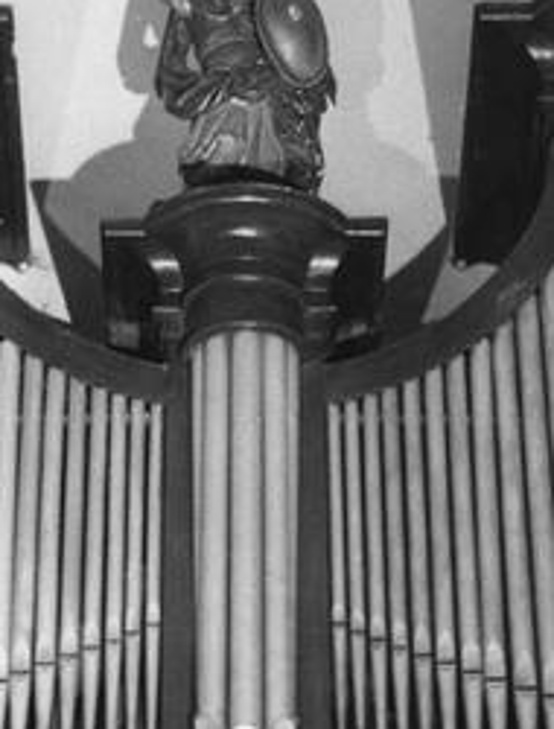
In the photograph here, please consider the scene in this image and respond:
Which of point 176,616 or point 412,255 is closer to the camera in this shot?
point 176,616

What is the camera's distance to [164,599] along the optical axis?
8.31 metres

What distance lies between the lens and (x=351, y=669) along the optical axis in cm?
823

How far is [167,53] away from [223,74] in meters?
0.30

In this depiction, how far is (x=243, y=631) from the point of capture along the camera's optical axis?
8.15 meters

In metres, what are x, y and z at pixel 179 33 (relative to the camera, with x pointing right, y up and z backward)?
(-0.29, 0.97, -9.55)

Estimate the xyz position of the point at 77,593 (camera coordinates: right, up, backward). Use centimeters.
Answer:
(-50, -57, -827)

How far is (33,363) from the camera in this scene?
8.70 metres

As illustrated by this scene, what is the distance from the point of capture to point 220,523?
834cm

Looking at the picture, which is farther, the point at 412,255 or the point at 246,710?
the point at 412,255

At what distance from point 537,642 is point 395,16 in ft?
9.42

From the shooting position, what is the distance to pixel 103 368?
872 cm

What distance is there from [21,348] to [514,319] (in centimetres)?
132

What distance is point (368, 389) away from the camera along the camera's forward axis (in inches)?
342

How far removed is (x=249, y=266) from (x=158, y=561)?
2.87ft

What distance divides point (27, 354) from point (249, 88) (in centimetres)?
109

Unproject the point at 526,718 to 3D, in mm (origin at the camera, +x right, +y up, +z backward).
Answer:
(610, -866, -8106)

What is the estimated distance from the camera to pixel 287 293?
8777 millimetres

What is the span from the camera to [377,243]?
9.06 metres

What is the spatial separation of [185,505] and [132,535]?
0.15 metres
